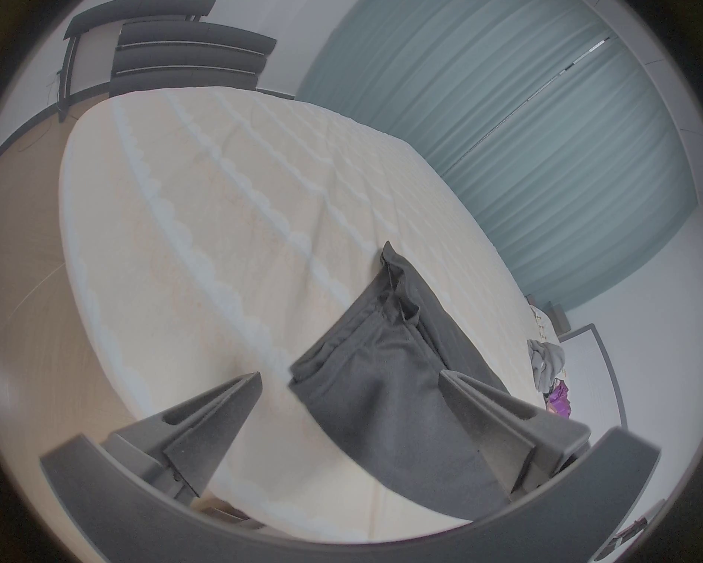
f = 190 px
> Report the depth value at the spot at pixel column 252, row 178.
16.5 centimeters
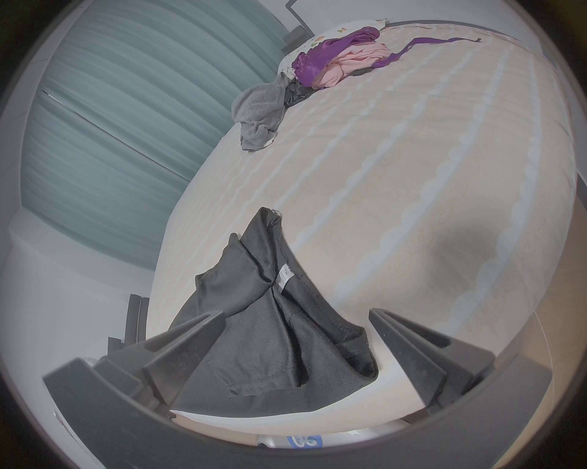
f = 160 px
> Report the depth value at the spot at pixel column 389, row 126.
15.8 centimeters
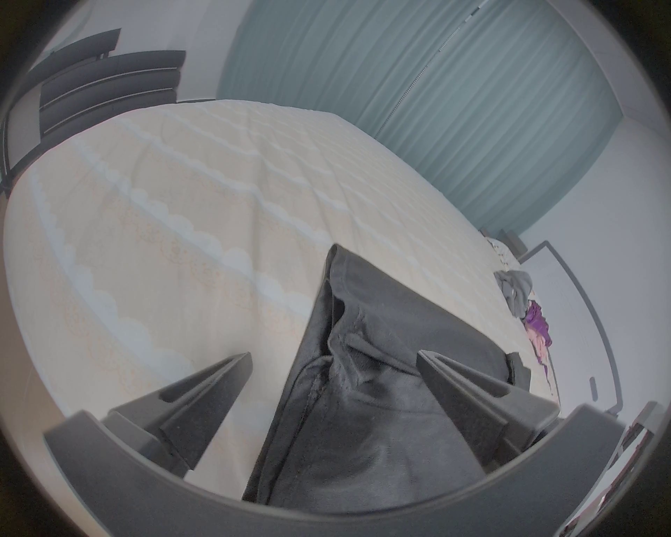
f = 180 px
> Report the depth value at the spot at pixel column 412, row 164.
130.5 centimeters
